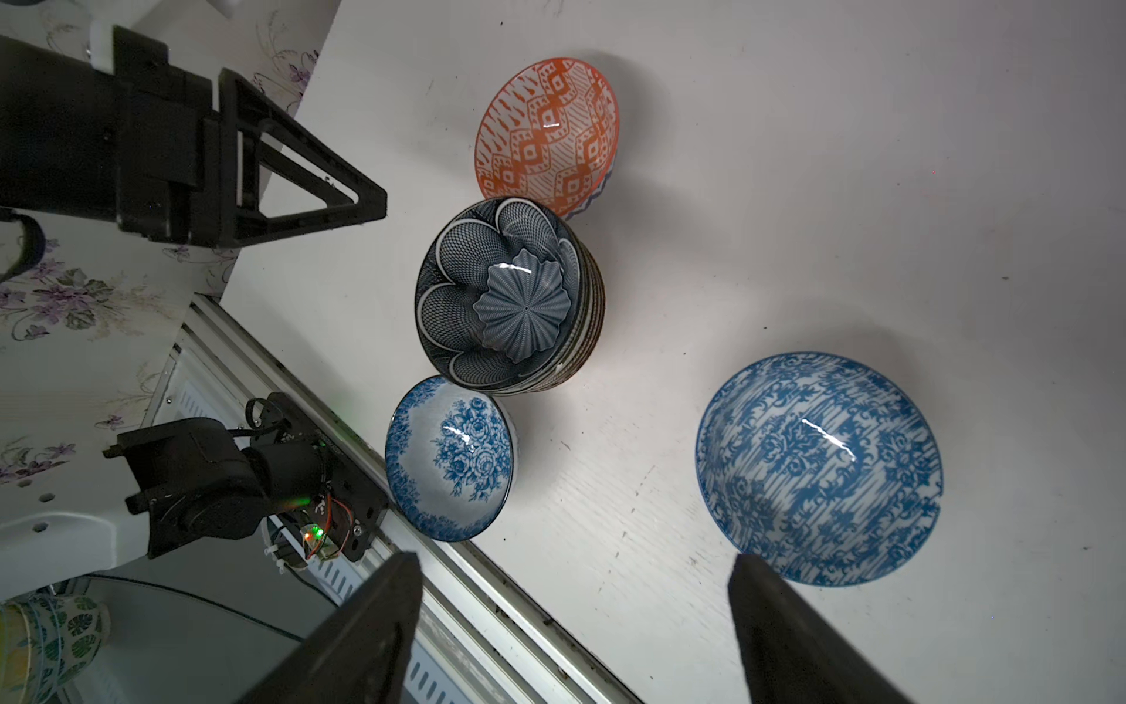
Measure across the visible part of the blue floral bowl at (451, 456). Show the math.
Physical size ≈ 10.9 cm
Edge pixels: (387, 435), (509, 489)
Size in pixels = √((509 - 387)² + (489 - 435)²) = 133 px
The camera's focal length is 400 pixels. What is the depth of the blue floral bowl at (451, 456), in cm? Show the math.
Distance from the camera = focal length × physical size / size in pixels = 400 × 10.9 / 133 = 32.8 cm
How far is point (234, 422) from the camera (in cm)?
47.5
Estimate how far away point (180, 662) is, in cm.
48.1
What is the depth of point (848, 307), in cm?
26.1
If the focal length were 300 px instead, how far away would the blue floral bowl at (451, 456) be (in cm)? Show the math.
Distance from the camera = focal length × physical size / size in pixels = 300 × 10.9 / 133 = 24.6 cm
